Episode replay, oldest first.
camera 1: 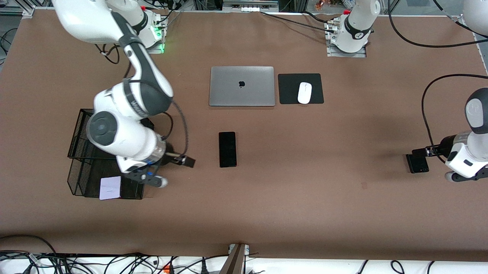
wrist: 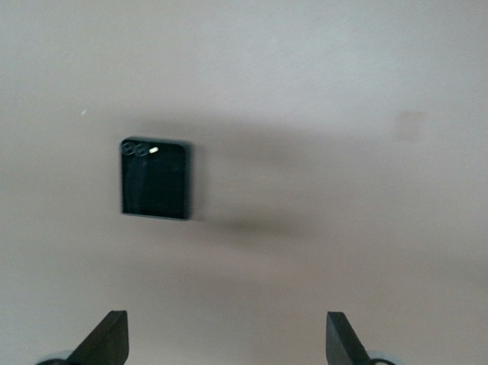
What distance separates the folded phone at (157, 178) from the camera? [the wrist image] 13.5 inches
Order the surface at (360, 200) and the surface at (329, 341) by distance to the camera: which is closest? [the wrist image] the surface at (329, 341)
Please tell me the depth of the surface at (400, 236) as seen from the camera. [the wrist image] 13.7 inches
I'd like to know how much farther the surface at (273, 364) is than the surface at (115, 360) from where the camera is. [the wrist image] 10.6 inches
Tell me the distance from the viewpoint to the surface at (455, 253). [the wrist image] 13.6 inches
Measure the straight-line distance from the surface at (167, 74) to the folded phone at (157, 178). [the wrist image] 4.0 inches
